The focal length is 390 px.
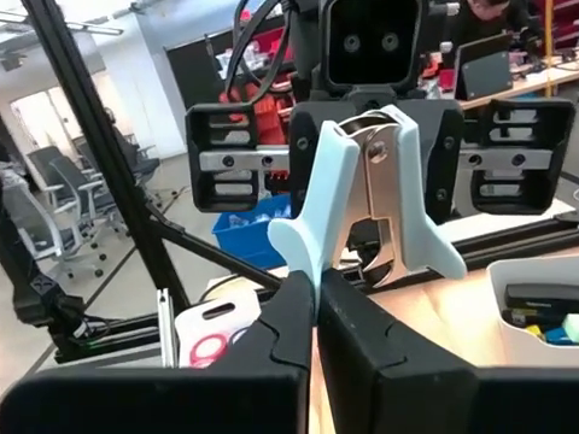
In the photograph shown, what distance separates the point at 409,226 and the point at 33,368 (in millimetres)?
2821

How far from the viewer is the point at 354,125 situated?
0.355 ft

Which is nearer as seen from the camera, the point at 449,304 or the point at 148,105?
the point at 449,304

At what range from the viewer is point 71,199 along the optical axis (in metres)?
3.758

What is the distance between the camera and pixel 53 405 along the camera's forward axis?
0.035 meters

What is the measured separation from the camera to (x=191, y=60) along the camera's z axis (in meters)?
4.161

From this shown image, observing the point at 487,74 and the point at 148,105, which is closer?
the point at 487,74

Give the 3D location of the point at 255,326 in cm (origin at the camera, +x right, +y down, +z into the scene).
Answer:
(-0.6, 2.0, 7.2)

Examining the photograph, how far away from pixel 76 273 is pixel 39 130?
2.021m

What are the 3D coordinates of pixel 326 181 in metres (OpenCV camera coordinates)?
(0.010, -0.009, 0.105)

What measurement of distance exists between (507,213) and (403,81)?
3.60 inches

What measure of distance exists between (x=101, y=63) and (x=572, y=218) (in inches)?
201.36

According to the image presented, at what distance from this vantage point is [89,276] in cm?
327.0

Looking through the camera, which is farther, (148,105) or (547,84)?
(148,105)

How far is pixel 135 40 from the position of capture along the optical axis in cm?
452.6

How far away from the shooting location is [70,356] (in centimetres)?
73.2

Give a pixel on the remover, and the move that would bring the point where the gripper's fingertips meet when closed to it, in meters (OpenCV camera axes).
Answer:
(367, 194), offset (0.017, -0.026, 0.005)

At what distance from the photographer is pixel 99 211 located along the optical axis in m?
3.851
